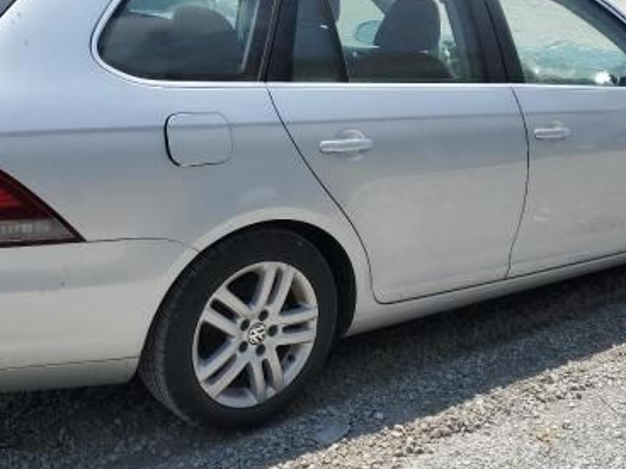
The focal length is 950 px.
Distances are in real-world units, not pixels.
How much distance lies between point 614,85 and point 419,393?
1705mm

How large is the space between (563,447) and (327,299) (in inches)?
38.9

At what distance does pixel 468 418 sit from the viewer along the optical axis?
3608mm

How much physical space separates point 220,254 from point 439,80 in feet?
3.98

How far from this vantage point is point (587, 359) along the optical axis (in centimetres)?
414

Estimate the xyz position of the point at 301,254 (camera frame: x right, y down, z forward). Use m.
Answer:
(-0.04, 0.07, 3.31)

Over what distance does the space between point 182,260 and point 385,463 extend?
100cm

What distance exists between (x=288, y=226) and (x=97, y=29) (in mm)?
933

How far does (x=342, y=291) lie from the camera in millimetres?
3592

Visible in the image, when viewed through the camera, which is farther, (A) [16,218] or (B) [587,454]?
(B) [587,454]

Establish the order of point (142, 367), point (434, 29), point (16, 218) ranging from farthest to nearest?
point (434, 29) > point (142, 367) > point (16, 218)

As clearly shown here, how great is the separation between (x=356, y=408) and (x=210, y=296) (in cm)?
85

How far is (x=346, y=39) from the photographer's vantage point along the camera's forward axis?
11.4ft

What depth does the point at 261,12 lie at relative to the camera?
3292mm

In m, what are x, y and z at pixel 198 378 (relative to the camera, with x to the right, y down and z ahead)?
(-0.39, 0.49, 3.21)

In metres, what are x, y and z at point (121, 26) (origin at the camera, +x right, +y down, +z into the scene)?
(-0.61, -0.66, 2.96)

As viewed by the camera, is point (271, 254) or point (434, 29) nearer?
point (271, 254)

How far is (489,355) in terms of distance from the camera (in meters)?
4.12

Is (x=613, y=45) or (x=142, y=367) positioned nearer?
(x=142, y=367)

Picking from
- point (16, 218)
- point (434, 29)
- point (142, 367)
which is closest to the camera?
point (16, 218)

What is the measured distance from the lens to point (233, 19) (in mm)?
3237

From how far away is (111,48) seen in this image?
2.92m

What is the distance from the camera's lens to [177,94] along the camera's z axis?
2975mm
